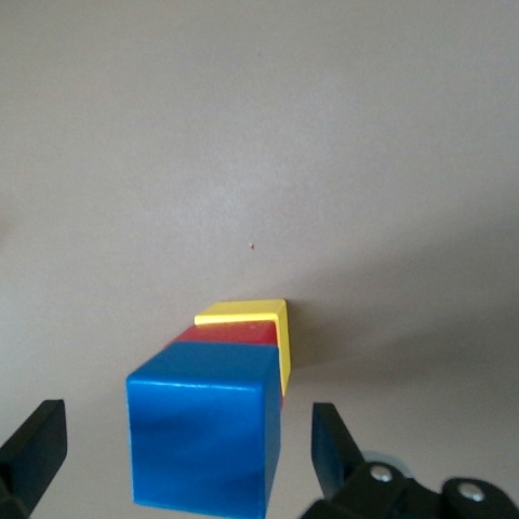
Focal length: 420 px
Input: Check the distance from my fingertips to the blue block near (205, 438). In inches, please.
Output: Around 0.7 inches, I'd say.
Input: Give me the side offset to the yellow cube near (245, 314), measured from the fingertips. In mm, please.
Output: Something like 26 millimeters right.
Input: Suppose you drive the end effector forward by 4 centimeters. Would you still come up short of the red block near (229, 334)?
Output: yes
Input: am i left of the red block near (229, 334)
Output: yes
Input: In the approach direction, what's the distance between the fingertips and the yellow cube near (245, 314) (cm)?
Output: About 8.8 centimeters.
